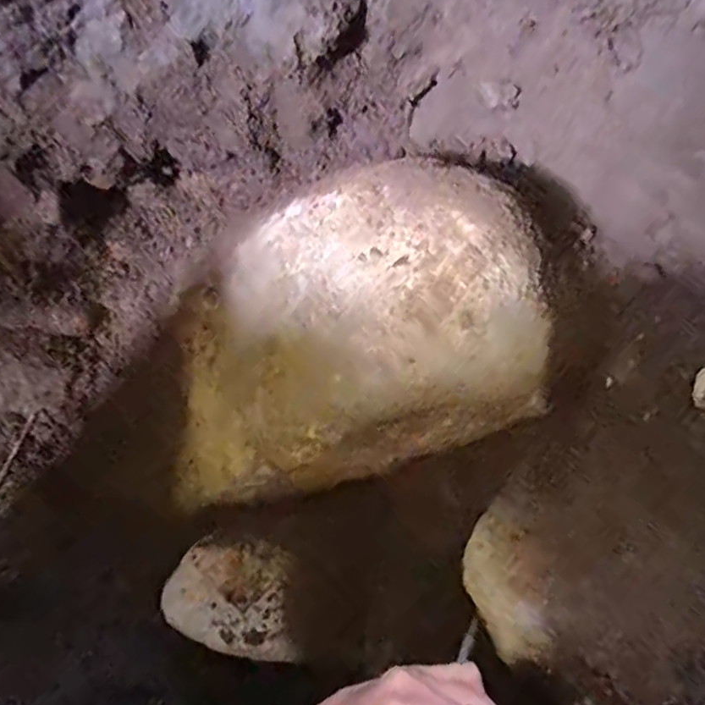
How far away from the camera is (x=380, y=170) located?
42.5 cm

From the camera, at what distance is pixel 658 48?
1.232 feet

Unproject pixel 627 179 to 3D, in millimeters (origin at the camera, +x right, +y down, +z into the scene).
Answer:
(202, -127, 433)

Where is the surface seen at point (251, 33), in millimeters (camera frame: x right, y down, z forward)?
(-70, -221, 409)

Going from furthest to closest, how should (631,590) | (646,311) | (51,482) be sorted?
(51,482) > (646,311) > (631,590)

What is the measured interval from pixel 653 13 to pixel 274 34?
244 millimetres

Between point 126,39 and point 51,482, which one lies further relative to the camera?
point 51,482

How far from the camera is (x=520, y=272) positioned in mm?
376

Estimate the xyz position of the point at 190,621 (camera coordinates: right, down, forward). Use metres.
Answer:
(-0.122, 0.203, 0.458)

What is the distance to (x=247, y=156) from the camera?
498mm

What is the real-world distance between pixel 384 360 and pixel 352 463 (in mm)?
119

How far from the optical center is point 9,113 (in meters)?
0.42

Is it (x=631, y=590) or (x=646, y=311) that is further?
(x=646, y=311)

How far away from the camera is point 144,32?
40.1 cm

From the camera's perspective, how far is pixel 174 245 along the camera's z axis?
553 millimetres

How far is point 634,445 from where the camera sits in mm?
419

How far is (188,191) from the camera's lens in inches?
21.30

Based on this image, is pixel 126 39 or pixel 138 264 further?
pixel 138 264

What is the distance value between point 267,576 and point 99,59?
39.8cm

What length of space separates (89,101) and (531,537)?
1.416 feet

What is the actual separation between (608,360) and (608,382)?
0.02 metres

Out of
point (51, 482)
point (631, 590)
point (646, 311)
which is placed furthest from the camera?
point (51, 482)

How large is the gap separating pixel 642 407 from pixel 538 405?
0.09 metres
